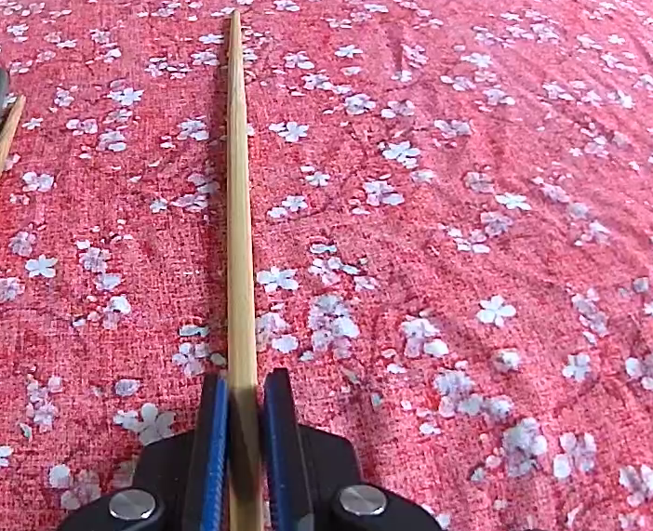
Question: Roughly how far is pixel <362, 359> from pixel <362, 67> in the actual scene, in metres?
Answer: 0.130m

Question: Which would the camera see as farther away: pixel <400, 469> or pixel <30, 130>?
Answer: Pixel <30, 130>

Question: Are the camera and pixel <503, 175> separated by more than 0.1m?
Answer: Yes

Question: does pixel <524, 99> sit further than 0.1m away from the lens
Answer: Yes

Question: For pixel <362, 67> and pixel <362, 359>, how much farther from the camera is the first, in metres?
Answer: 0.081m

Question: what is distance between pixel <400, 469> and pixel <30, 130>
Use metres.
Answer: 0.178m

